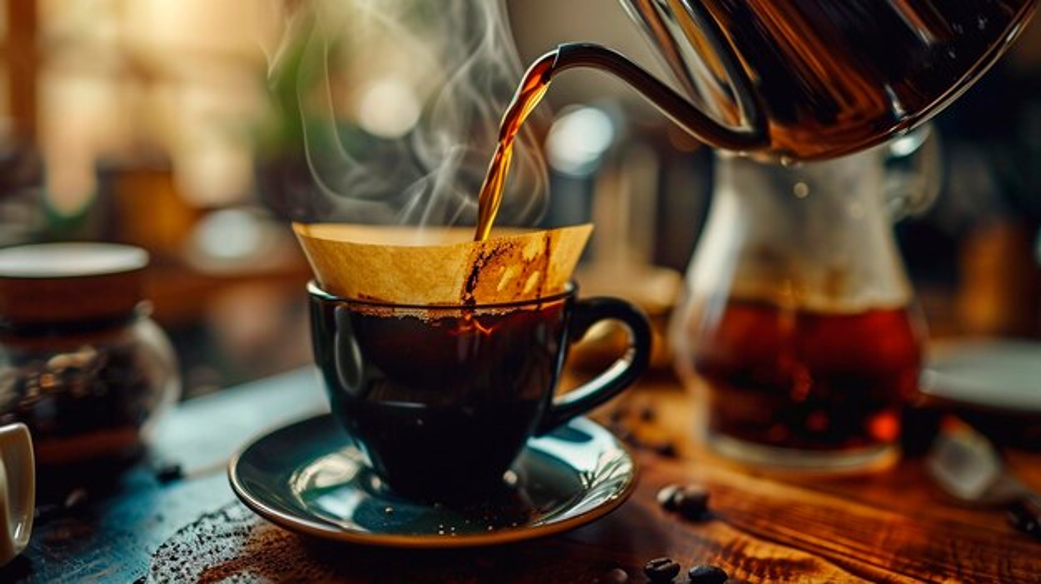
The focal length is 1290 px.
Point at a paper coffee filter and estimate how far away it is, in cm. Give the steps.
Location: (439, 263)
Opposite edges: (310, 260), (576, 263)
Size in the image = √((576 − 310)² + (263 − 260)²) = 266 px
True size ≈ 9.2 cm
Depth = focal length × true size / size in the image = 1290 × 9.2 / 266 = 44.6 cm
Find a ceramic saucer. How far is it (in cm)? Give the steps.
Location: (381, 518)
Opposite edges: (231, 485), (631, 491)
Size in the image = √((631 − 231)² + (491 − 485)²) = 400 px
True size ≈ 14.7 cm
Depth = focal length × true size / size in the image = 1290 × 14.7 / 400 = 47.4 cm
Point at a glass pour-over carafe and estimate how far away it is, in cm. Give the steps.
Location: (804, 310)
Opposite edges: (787, 466), (817, 163)
Size in the image = √((817 − 787)² + (466 − 163)²) = 304 px
True size ≈ 13.8 cm
Depth = focal length × true size / size in the image = 1290 × 13.8 / 304 = 58.6 cm
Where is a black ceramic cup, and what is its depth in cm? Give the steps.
Location: (461, 380)
Opposite edges: (331, 396), (647, 360)
Size in the image = √((647 − 331)² + (396 − 360)²) = 318 px
True size ≈ 11.4 cm
Depth = focal length × true size / size in the image = 1290 × 11.4 / 318 = 46.2 cm
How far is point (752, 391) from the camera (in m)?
0.586
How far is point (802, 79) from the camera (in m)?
0.445
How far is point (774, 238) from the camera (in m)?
0.593
